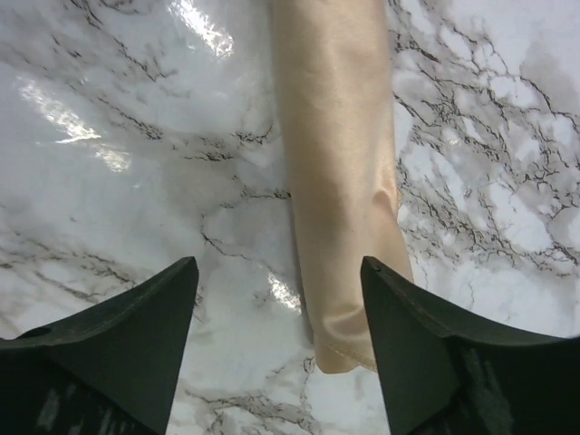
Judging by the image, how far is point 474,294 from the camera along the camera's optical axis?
0.816 ft

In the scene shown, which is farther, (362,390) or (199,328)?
(362,390)

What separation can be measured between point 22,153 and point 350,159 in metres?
0.152

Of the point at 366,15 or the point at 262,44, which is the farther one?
the point at 262,44

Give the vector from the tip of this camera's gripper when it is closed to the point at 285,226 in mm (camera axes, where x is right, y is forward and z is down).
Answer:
(2, 54, -16)

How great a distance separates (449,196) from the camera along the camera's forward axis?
21.9cm

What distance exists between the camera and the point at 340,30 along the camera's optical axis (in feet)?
0.476

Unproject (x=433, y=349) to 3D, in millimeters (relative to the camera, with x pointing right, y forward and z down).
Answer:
(30, 75, 27)

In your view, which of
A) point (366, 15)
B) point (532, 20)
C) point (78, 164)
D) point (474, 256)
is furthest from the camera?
point (474, 256)

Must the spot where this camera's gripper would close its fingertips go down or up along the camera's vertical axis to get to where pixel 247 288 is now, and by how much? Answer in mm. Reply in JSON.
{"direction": "down", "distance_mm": 21}

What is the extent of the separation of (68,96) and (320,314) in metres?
0.161

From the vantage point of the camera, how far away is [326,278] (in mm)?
183

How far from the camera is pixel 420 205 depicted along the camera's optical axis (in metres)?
0.217

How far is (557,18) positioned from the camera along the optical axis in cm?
19.8

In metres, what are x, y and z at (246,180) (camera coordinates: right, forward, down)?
(-0.025, 0.190, -0.021)

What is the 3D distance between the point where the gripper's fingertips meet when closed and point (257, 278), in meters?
0.064

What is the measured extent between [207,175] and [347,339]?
0.374 feet

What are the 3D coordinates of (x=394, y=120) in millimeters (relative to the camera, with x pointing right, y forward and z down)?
(57, 196, -54)

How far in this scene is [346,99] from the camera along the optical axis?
0.154 meters

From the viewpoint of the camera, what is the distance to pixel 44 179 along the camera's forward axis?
0.555 ft

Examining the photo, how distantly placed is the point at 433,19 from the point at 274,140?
4.10 inches

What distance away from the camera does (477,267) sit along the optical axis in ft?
0.793

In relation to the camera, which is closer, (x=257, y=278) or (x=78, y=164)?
(x=78, y=164)

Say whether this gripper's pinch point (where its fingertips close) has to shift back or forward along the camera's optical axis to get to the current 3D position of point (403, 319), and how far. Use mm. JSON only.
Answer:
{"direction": "back", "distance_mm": 55}

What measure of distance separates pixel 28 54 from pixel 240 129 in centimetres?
9.6

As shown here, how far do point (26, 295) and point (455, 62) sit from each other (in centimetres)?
26.1

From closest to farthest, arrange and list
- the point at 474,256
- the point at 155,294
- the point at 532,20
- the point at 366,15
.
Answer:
the point at 155,294 → the point at 366,15 → the point at 532,20 → the point at 474,256
